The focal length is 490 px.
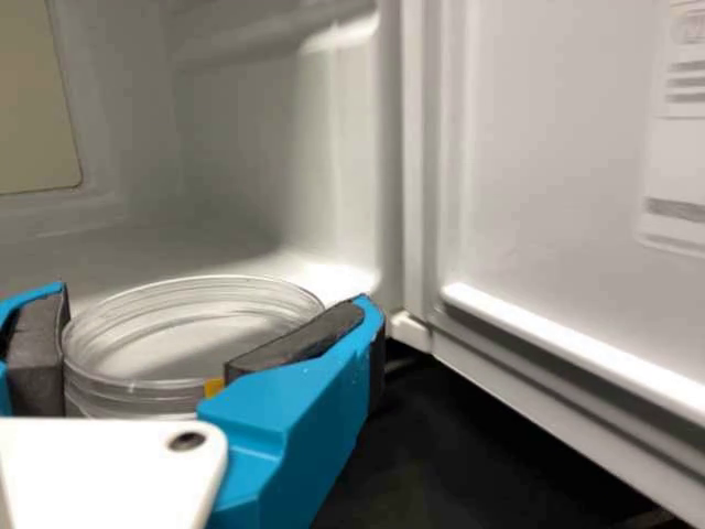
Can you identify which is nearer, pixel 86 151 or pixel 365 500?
pixel 365 500

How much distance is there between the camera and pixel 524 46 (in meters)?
0.187

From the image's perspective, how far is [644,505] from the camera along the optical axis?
0.207 metres

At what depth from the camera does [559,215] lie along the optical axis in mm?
186

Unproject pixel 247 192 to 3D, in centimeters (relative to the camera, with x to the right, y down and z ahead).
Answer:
(-8.0, -5.4, 39.2)

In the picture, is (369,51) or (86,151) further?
(86,151)

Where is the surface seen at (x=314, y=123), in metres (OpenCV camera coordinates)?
(-0.021, -0.083, 0.301)

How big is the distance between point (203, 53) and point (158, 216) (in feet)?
0.538

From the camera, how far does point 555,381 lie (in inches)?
7.53

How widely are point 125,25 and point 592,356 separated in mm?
451

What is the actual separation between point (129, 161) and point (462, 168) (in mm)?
349

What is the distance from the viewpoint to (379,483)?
0.235 m

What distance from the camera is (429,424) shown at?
0.270 m

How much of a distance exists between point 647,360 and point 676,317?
1.7cm

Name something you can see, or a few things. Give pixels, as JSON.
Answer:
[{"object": "petri dish", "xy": [181, 331]}]

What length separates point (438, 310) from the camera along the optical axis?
0.257m

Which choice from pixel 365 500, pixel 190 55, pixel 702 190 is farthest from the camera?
pixel 190 55

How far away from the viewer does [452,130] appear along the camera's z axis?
0.229 meters
